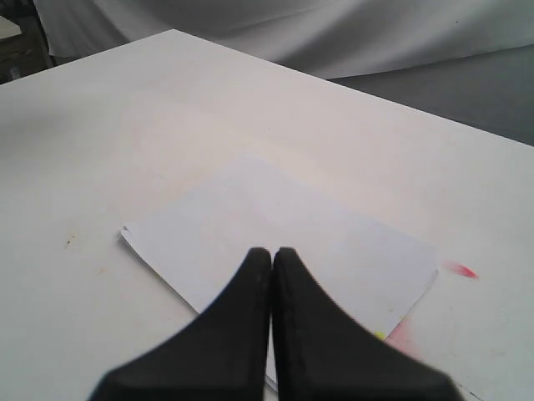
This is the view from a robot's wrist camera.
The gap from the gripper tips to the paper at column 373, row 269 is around 34.6cm.
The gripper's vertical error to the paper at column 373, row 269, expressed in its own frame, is 16.7cm down.
